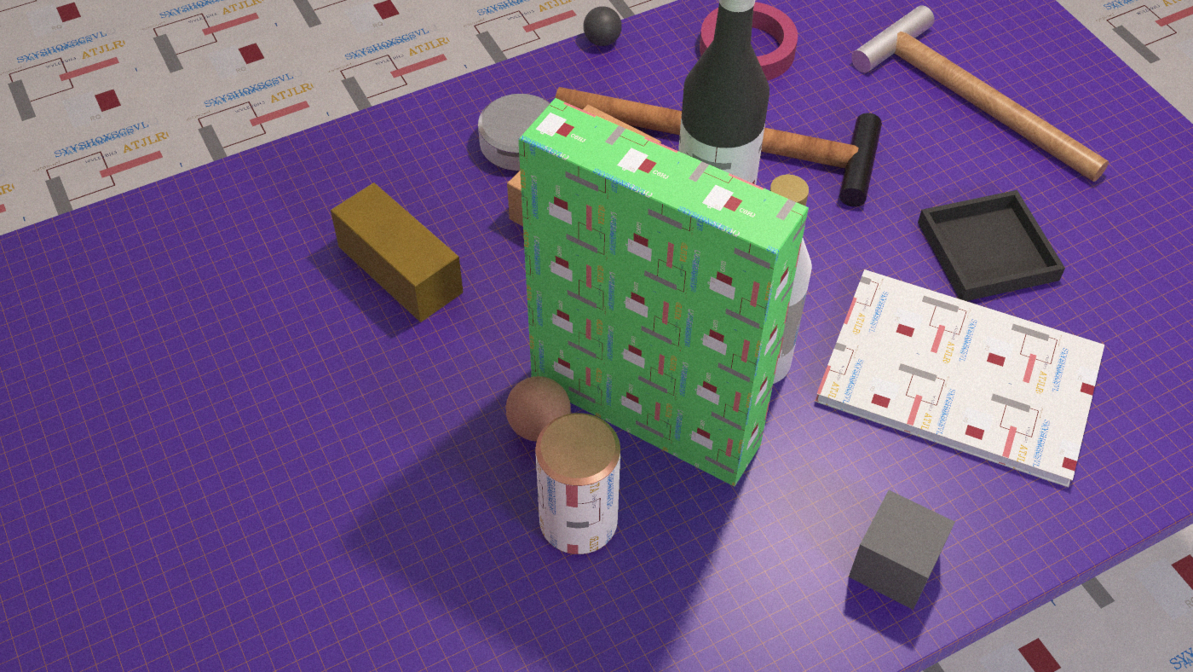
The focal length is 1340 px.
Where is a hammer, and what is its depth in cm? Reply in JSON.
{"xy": [774, 140], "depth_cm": 137.3}
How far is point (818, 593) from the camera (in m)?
1.098
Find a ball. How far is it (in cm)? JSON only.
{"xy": [602, 26], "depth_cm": 145.6}
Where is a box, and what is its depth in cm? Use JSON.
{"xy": [655, 286], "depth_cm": 100.6}
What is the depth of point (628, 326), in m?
1.066
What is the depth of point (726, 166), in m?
1.209
